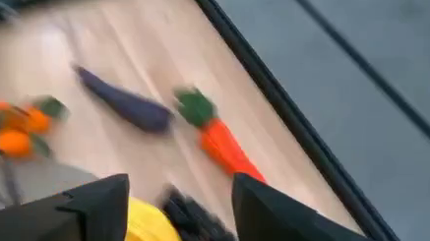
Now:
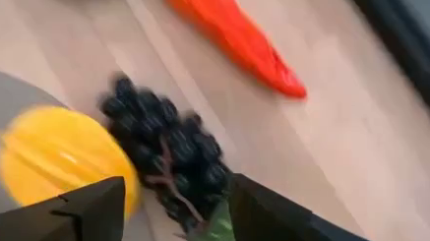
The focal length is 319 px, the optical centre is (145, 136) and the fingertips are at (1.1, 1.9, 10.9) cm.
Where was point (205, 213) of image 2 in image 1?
out of view
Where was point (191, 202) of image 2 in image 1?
out of view
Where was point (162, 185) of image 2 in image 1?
out of view
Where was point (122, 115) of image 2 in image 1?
[174, 210]
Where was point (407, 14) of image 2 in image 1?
[340, 169]
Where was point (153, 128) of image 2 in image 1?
[195, 220]
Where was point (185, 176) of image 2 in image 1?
out of view
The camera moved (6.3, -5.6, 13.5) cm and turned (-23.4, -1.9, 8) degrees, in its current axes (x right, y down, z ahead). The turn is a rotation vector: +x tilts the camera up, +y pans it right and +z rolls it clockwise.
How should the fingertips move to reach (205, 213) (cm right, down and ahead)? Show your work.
Same point in image 1: out of view, so can't triangulate
Estimated depth ≈ 19.1 cm
Right of the camera = (x - centre x) × depth / focal length = (205 - 145) × 19.1 / 319 = 3.6 cm
Down from the camera = (y - centre y) × depth / focal length = (213 - 136) × 19.1 / 319 = 4.6 cm
From the fingertips = (right, down, depth) - fingertips = (3.6, 4.6, 19.1) - (1.1, 1.9, 10.9) = (2.5, 2.7, 8.2) cm
Between the fingers? no
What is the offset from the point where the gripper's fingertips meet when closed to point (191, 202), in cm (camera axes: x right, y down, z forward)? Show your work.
Same point in image 1: out of view, so can't triangulate
Estimated depth ≈ 19.1 cm
Right of the camera = (x - centre x) × depth / focal length = (191 - 145) × 19.1 / 319 = 2.8 cm
Down from the camera = (y - centre y) × depth / focal length = (202 - 136) × 19.1 / 319 = 4.0 cm
From the fingertips = (right, down, depth) - fingertips = (2.8, 4.0, 19.1) - (1.1, 1.9, 10.9) = (1.7, 2.1, 8.2) cm
Between the fingers? no
